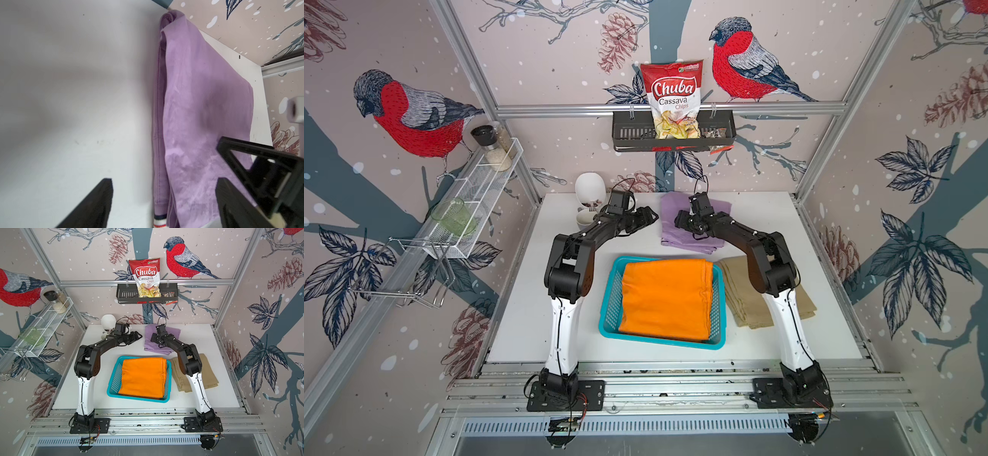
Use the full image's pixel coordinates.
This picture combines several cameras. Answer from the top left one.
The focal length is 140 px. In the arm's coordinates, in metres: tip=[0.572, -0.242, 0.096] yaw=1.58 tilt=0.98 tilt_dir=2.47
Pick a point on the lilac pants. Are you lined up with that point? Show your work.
Lilac pants: at (195, 99)
Going straight down, the gripper lands at: (116, 168)
Offset right in the image ~ 0.100 m
Offset up in the image ~ 0.080 m
Image right, in the arm's axes = (cos(yaw), sin(yaw)) = (cos(1.58), sin(1.58)) = (-0.009, 1.000)
Image up, in the arm's axes = (-sin(yaw), cos(yaw)) = (-1.000, -0.009)
Move = offset right * image right + offset up * image up = 0.100 * (-0.009, 1.000) + 0.080 * (-1.000, -0.009) = (-0.081, 0.099) m
Goal = tip + move = (0.572, -0.242) + (-0.081, 0.099) = (0.491, -0.143) m
Distance to move = sqrt((-0.081)**2 + 0.099**2) = 0.128 m
Lined up (within 0.02 m)? 0.128 >= 0.02, so no
